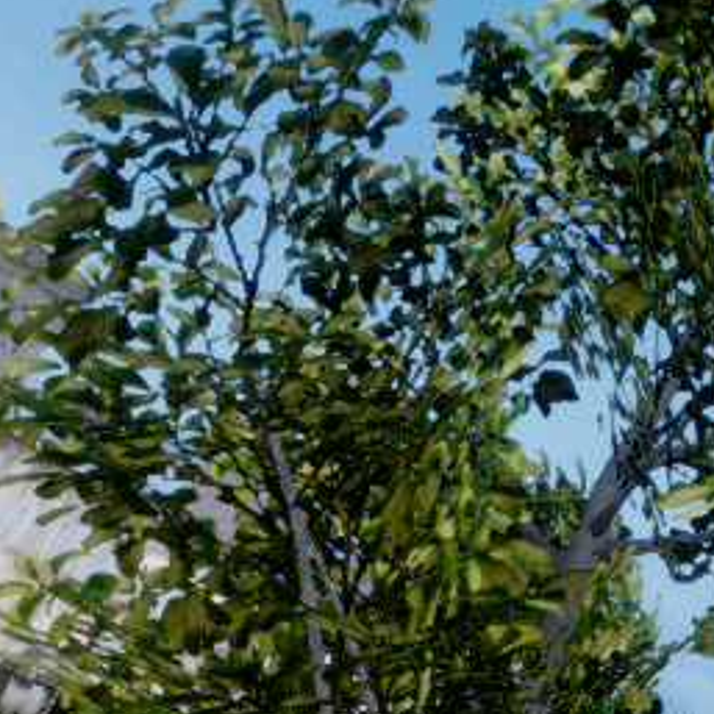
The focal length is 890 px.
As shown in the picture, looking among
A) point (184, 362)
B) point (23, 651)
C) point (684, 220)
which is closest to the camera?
point (184, 362)

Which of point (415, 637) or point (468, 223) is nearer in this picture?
point (415, 637)

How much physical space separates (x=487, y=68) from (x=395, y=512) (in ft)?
12.8

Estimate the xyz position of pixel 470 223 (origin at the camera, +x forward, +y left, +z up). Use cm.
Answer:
(613, -83, 91)

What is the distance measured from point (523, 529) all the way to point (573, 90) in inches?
111

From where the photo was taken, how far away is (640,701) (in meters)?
2.47

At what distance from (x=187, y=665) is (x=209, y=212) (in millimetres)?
9309

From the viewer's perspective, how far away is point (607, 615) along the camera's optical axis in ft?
18.7

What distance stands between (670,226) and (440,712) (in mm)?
2224

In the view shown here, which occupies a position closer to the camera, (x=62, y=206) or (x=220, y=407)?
(x=62, y=206)

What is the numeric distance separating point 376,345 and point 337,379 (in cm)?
317

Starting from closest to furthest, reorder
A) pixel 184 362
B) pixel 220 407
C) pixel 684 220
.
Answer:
pixel 184 362, pixel 220 407, pixel 684 220

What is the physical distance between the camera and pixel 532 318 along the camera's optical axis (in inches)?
234

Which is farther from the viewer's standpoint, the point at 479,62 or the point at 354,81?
the point at 479,62

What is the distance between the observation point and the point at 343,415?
8.09 ft

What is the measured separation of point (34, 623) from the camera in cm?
1310

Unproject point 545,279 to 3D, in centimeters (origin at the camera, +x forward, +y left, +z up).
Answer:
(262, -58, 23)

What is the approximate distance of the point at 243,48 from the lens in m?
3.34

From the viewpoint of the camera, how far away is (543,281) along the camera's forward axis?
263cm

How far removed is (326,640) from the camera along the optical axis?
157 inches

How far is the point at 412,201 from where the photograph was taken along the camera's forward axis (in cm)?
514

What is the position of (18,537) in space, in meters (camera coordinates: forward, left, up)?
(14.27, 5.02, -2.80)

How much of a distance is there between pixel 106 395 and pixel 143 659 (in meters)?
0.89
